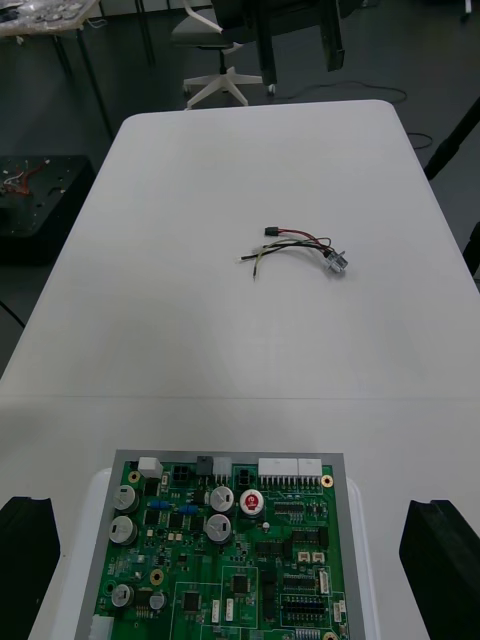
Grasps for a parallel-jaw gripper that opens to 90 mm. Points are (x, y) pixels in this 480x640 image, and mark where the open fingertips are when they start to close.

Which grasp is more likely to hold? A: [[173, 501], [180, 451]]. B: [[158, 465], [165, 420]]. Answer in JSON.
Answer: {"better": "A", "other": "misses"}

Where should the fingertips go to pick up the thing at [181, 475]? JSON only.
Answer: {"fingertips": [[178, 497], [185, 454]]}

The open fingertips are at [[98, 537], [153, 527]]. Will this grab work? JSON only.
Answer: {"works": true}

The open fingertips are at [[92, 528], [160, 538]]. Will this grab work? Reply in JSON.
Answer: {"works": true}

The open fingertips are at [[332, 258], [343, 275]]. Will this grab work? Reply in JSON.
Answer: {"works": false, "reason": "finger_hits_object"}

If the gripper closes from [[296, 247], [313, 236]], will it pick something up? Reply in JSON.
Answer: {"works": false, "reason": "slips"}

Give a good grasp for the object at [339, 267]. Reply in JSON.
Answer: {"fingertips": [[314, 265], [336, 248]]}

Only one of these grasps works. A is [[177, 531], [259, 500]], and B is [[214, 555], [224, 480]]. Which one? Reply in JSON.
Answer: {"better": "B", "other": "blocked"}

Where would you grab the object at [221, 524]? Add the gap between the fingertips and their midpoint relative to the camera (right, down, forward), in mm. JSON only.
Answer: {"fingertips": [[211, 477], [232, 560]], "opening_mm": 60, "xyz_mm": [-10, 147, 294]}

